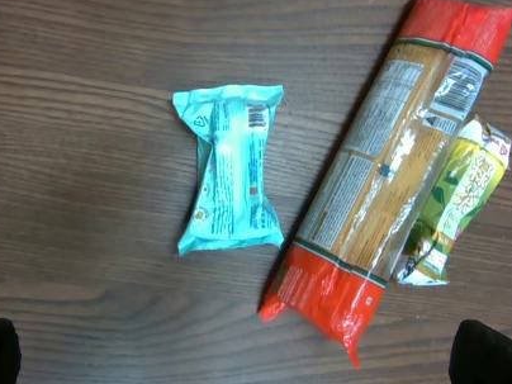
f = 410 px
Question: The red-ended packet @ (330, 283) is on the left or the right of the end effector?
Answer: right

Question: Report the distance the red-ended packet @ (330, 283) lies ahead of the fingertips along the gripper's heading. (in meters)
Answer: 0.17

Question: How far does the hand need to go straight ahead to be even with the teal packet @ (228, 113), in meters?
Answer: 0.23

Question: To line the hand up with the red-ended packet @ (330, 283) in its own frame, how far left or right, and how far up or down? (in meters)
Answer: 0.07 to the right, 0.11 down

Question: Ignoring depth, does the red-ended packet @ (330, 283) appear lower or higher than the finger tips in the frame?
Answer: higher

